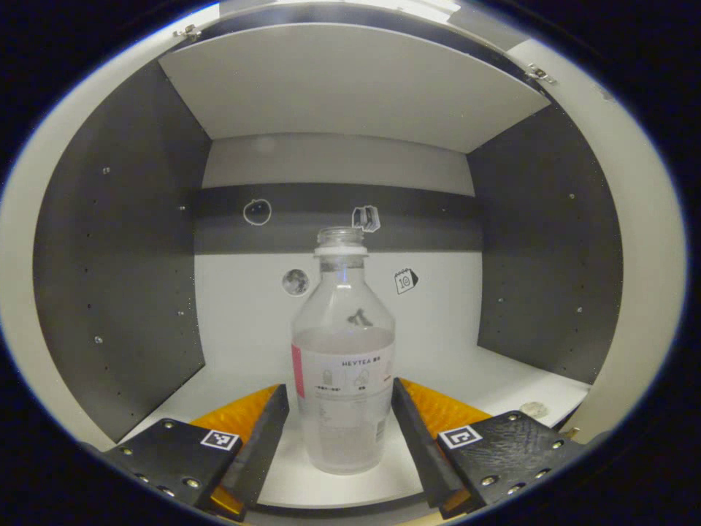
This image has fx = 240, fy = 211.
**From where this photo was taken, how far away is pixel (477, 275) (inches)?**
15.5 inches or so.

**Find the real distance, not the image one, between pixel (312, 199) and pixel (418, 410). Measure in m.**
I get 0.327 metres.

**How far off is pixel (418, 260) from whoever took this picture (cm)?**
36.9 centimetres.

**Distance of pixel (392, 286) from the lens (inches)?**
It's 14.2 inches away.

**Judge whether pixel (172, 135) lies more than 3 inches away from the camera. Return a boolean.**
True

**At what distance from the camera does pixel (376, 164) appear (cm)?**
Approximately 36.3 centimetres.

